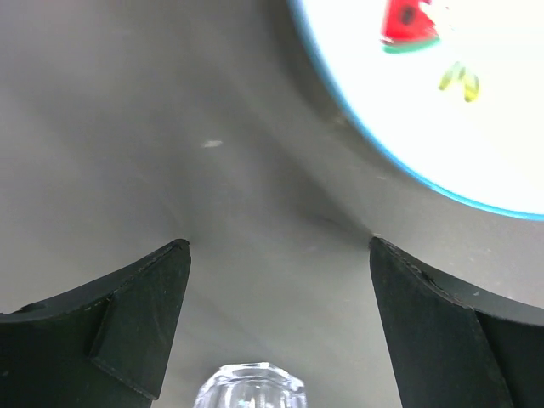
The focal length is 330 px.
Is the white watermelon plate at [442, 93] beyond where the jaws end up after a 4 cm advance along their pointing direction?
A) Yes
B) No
B)
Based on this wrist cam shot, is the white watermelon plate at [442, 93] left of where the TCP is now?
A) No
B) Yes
A)
